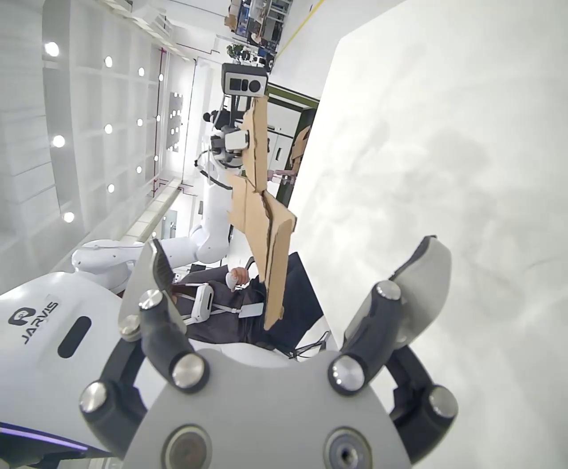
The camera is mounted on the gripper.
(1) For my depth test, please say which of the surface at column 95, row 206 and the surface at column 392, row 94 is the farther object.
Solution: the surface at column 95, row 206
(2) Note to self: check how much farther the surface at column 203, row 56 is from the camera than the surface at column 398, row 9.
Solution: 558 cm
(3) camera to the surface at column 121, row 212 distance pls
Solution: 576 cm
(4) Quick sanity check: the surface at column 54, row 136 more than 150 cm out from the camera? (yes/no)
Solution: yes
